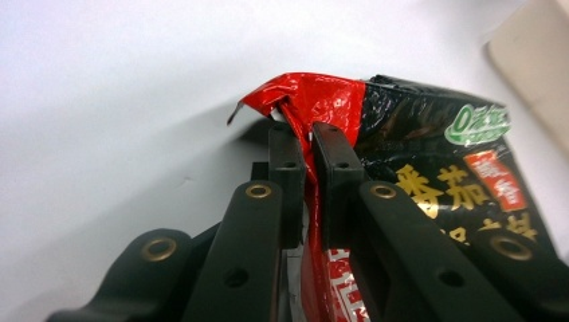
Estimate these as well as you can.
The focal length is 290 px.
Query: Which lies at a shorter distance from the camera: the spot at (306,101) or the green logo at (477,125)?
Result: the spot at (306,101)
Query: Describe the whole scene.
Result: A dark two-fingered gripper is positioned at a crinkled, shiny packet with printed lettering. The packet lies on a plain, light surface, and part of a pale beige object is visible in the upper right corner.
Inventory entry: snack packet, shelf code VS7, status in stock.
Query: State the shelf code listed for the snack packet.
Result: Shelf code VS7.
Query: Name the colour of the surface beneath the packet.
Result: The surface is white.
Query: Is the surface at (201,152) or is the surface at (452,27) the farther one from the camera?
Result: the surface at (452,27)
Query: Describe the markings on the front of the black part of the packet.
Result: It has large yellow East Asian characters, along with a green logo and a red-orange label bearing smaller lettering.
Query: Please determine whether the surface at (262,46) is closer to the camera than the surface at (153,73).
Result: nope
